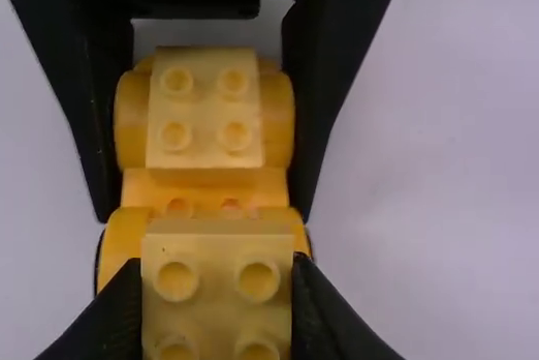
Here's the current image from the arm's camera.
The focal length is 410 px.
Estimate depth: the yellow block at (203, 105). Report lengths in cm. Reply in plain English.
Estimated at 11.3cm.

What's the minimum gripper opening that fits around the yellow block at (203, 105), in cm? Reply in plain English.
It's about 3.1cm across.

